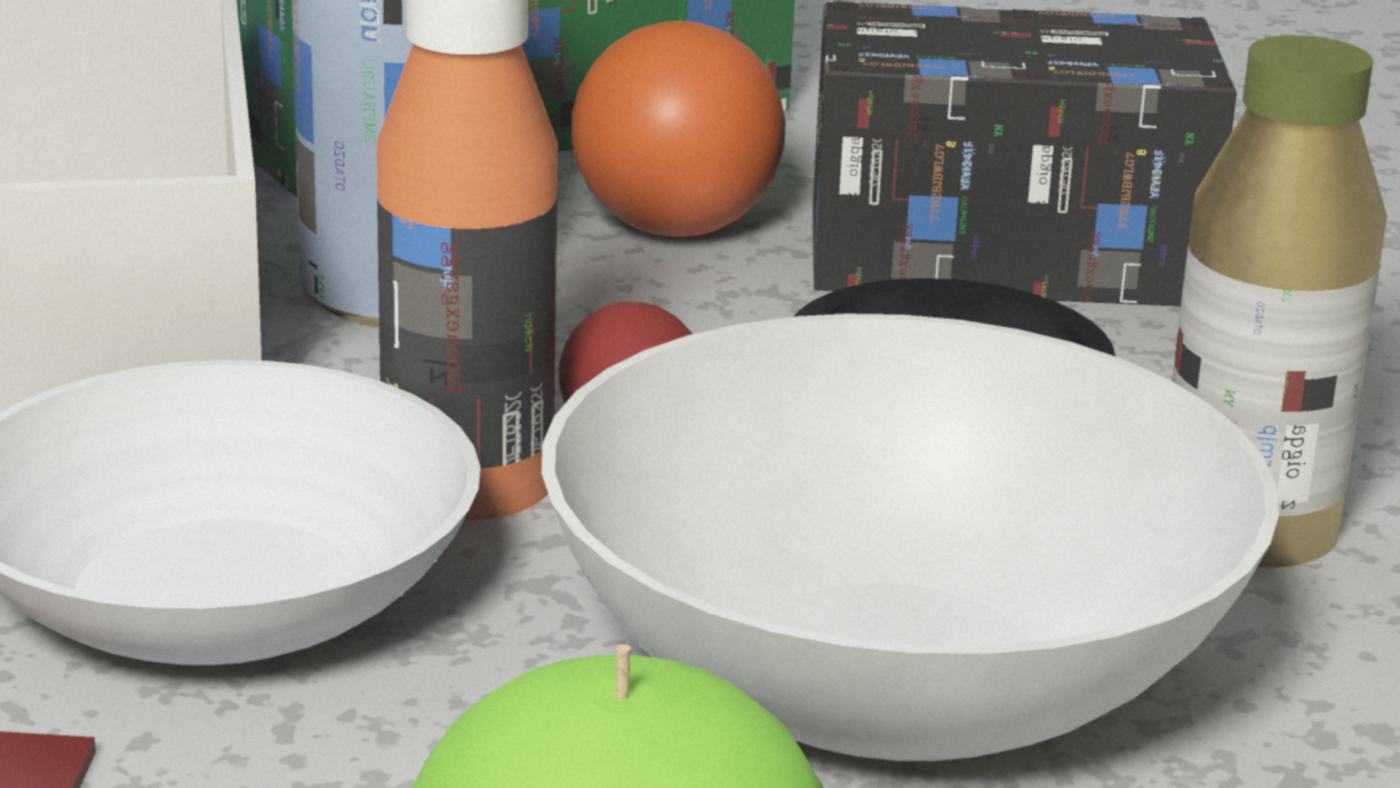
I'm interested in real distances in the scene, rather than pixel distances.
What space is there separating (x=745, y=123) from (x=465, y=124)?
0.20m

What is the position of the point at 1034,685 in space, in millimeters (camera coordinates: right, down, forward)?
(69, 60, 580)

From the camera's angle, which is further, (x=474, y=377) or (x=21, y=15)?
(x=21, y=15)

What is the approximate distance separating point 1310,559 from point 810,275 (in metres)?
0.21

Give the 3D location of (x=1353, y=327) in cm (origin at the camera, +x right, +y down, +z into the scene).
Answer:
(16.2, -1.7, 69.7)

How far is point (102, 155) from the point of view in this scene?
0.90 metres

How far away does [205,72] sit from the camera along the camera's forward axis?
89.6 cm

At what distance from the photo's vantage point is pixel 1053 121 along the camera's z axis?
0.84 metres

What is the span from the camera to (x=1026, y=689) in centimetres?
58.1

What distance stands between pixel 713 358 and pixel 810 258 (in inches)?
7.63

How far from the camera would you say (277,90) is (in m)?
0.92

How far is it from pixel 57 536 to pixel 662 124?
0.25 metres

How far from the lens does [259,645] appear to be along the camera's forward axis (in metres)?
0.63

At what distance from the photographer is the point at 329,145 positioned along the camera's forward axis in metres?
0.81

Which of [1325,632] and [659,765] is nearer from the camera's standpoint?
[659,765]

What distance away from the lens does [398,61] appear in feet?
2.60

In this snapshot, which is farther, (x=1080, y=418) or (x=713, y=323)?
(x=713, y=323)
